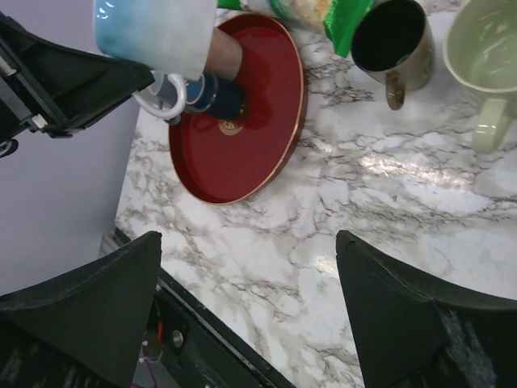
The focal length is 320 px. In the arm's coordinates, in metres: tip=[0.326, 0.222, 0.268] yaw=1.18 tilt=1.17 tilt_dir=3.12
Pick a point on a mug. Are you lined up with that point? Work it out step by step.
Mug: pixel (392, 48)
Spot straight below the gripper: (408, 241)
Gap right in the picture ≈ 0.014 m, after correcting for the viewing angle (in raw pixels, the point is left of the landing spot)
Gap up in the picture ≈ 0.198 m
Picture right, in the arm's axes = (cos(yaw), sin(yaw)) = (cos(1.18), sin(1.18)) = (0.381, 0.925)
Picture up, in the arm's axes = (-sin(yaw), cos(yaw)) = (-0.925, 0.381)
Move = gap right * picture right + gap up * picture up = 0.014 * (0.381, 0.925) + 0.198 * (-0.925, 0.381) = (-0.178, 0.088) m
Goal = tip + move = (0.326, 0.222) + (-0.178, 0.088) = (0.148, 0.310) m
Distance to move = sqrt((-0.178)^2 + 0.088^2) = 0.199 m
Lined up (within 0.02 m)? 0.199 >= 0.02, so no
